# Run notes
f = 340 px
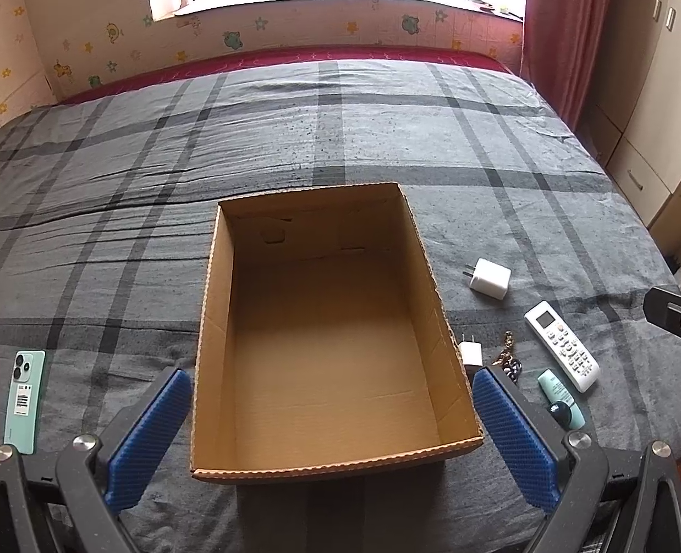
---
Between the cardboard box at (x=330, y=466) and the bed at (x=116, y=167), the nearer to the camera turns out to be the cardboard box.
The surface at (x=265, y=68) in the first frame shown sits 0.837 m from the camera.
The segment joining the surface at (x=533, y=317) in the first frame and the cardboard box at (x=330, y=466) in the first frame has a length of 0.330 m.
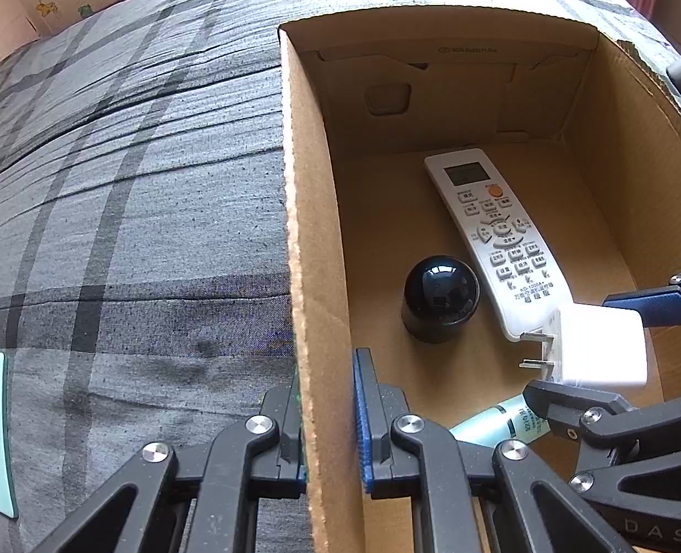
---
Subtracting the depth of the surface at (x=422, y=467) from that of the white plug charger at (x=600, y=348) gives 0.048 m.
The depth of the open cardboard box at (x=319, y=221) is 0.110 m.
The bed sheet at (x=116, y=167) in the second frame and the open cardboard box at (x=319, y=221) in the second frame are 0.277 m apart.
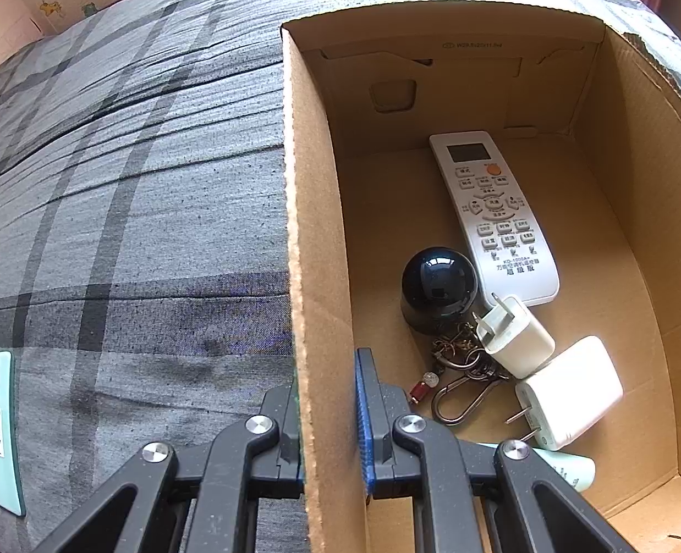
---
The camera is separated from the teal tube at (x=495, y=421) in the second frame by 0.138 m.
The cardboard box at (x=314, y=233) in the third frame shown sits 0.100 m from the camera.
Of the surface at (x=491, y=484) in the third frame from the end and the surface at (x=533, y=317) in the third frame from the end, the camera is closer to the surface at (x=491, y=484) in the third frame from the end.
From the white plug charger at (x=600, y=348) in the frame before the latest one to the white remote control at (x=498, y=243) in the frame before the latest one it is 0.082 m.
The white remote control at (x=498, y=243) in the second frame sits 0.174 m from the camera.
